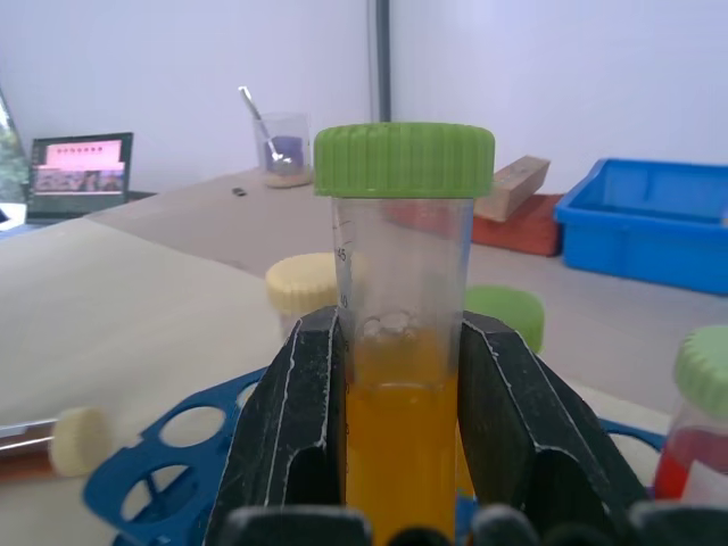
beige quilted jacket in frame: Nope
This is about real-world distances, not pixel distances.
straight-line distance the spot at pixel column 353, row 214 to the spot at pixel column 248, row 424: 4 centimeters
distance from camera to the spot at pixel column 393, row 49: 94 centimeters
